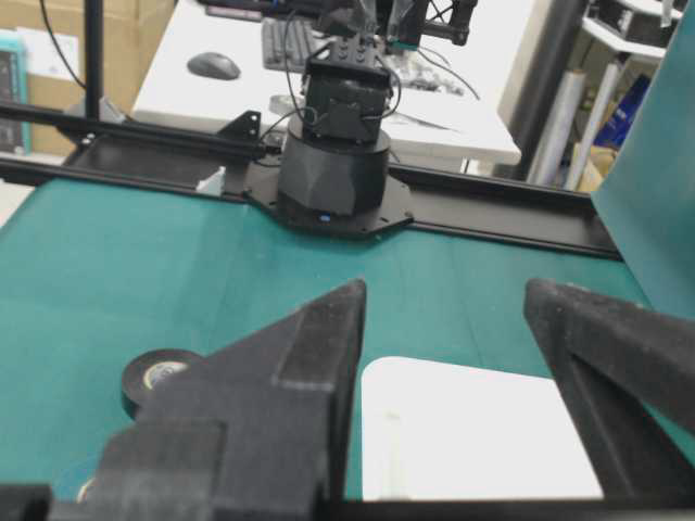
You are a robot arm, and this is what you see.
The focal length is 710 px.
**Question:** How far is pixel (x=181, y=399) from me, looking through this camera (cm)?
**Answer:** Approximately 8.5 cm

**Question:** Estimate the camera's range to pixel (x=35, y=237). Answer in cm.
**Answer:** Approximately 69.4 cm

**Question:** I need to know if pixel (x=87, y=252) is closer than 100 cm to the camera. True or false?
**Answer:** True

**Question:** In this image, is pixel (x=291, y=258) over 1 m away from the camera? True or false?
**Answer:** False

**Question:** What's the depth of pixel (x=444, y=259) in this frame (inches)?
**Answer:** Approximately 31.5 in

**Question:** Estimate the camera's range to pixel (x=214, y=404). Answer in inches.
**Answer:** Approximately 3.3 in

